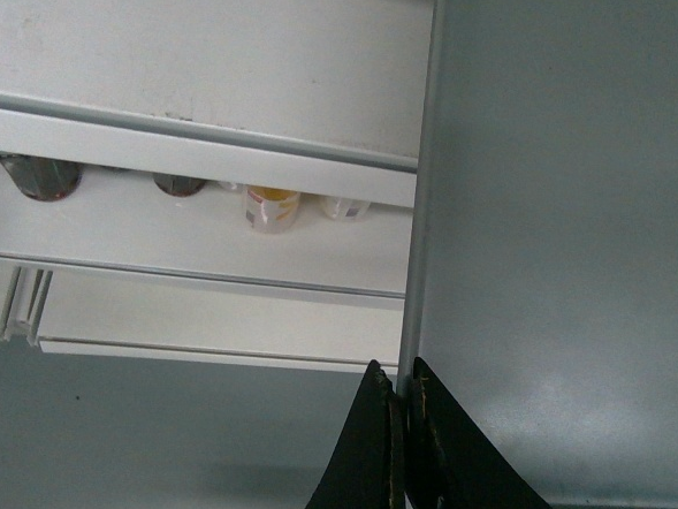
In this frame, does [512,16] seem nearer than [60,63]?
Yes

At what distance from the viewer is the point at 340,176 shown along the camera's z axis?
0.285 metres

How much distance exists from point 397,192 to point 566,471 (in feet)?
0.684

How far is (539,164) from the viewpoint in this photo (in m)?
0.122

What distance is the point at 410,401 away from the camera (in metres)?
0.086

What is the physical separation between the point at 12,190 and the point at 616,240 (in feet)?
2.003

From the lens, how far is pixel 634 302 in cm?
12.0

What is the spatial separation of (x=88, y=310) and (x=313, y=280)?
40.4 centimetres

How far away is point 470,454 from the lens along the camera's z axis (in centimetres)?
6.9

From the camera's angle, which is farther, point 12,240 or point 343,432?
point 12,240

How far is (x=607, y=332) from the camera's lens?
11.6 centimetres

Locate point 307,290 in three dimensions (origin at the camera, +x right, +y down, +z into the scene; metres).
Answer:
(-0.038, 0.044, 0.568)

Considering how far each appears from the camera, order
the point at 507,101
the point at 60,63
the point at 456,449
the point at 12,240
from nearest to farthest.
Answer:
the point at 456,449
the point at 507,101
the point at 60,63
the point at 12,240

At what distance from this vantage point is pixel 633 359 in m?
0.117

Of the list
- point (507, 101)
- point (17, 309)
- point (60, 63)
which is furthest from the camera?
point (17, 309)

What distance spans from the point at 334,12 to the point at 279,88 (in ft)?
0.249

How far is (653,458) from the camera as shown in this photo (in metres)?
0.112

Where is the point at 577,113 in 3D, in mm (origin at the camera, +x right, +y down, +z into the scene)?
(68, -40, 131)

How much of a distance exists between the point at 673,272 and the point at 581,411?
0.167ft

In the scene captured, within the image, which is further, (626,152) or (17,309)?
(17,309)

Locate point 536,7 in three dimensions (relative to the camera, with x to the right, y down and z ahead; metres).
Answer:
(0.058, -0.073, 0.136)

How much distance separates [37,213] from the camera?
1.741 feet

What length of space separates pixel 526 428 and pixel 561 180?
0.065m
